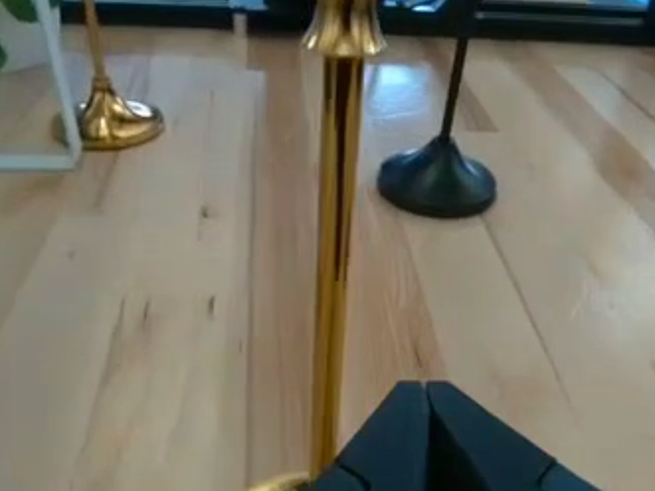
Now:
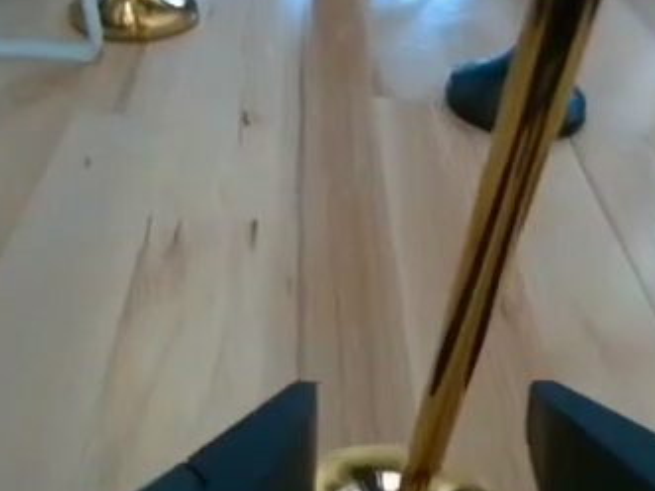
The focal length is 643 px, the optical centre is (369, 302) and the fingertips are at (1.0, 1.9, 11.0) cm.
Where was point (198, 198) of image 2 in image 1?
[164, 281]
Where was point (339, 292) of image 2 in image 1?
[283, 352]
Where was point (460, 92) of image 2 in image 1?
[388, 179]
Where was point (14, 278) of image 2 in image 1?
[10, 353]
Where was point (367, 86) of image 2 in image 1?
[309, 179]
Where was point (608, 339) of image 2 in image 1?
[506, 379]
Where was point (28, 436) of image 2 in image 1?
[25, 479]
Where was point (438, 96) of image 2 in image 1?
[370, 184]
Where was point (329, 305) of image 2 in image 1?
[274, 364]
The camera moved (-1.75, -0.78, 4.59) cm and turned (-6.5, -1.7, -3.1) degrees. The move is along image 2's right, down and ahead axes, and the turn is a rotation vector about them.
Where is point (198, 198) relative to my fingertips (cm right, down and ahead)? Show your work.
Same point in image 1: (164, 281)
Lens distortion: small
Without the rotation = (164, 281) rotated by (6.5, 1.7, 3.1) degrees = (186, 197)
Parallax in x = 186 - 198 = -12 px
Pixels from centre = 186 - 369 = -183 px
Depth = (focal length * move right - pixels from centre * move ahead) / parallax = (643 * (-1.75) - (-183) * 4.59) / (-12) = (-1125.25 - (-839.97)) / (-12) = -285.28 / (-12) = 23.8 cm
Right of the camera = (x - centre x) * depth / focal length = (198 - 369) * 23.8 / 643 = -6.3 cm
Down from the camera = (y - centre y) * depth / focal length = (198 - 302) * 23.8 / 643 = -3.8 cm
From the fingertips = (right, down, depth) - fingertips = (-6.3, -3.8, 23.8) - (1.0, 1.9, 11.0) = (-7.3, -5.7, 12.8) cm
Would closing now pinch that exact spot? no
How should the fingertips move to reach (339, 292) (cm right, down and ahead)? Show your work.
Same point in image 1: (283, 352)
Lens distortion: small
Without the rotation = (283, 352) rotated by (6.5, 1.7, 3.1) degrees = (302, 275)
Parallax in x = 302 - 339 = -37 px
Pixels from centre = 302 - 369 = -67 px
Depth = (focal length * move right - pixels from centre * move ahead) / parallax = (643 * (-1.75) - (-67) * 4.59) / (-37) = (-1125.25 - (-307.53)) / (-37) = -817.72 / (-37) = 22.1 cm
Right of the camera = (x - centre x) * depth / focal length = (339 - 369) * 22.1 / 643 = -1.0 cm
Down from the camera = (y - centre y) * depth / focal length = (292 - 302) * 22.1 / 643 = -0.3 cm
From the fingertips = (right, down, depth) - fingertips = (-1.0, -0.3, 22.1) - (1.0, 1.9, 11.0) = (-2.0, -2.2, 11.1) cm
Would closing now pinch that exact spot? no
